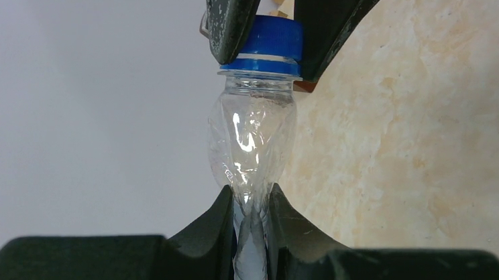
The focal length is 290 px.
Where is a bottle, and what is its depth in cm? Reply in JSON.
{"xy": [253, 114], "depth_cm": 10.9}
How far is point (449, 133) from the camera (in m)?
0.263
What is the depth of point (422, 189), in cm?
27.3
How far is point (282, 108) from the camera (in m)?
0.110
